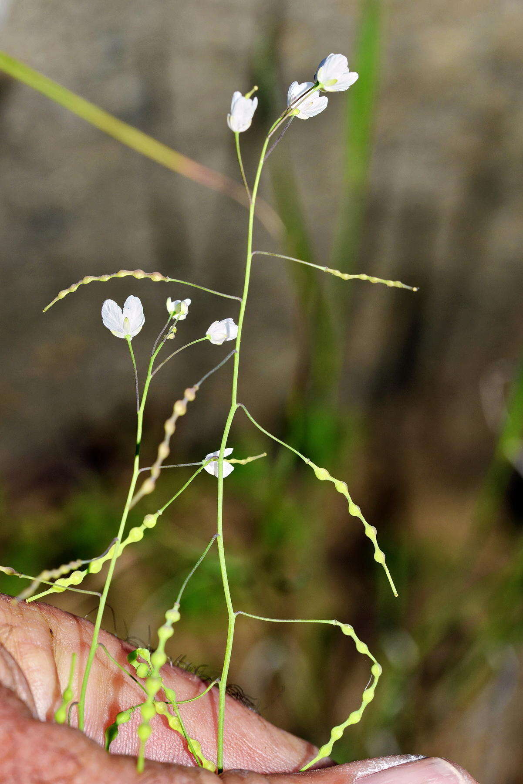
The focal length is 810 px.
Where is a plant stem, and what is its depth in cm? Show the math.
Position in the image: (221, 469)
Edges: (221, 770), (273, 125)
Apparent span = sqrt((273 - 221)**2 + (770 - 125)**2) = 647 px
Real span ~ 10.1 cm
Distance from the camera = focal length * real span / apparent span = 810 * 10.1 / 647 = 12.6 cm
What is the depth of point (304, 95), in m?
0.124
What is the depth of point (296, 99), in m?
0.126
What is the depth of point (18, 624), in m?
0.160
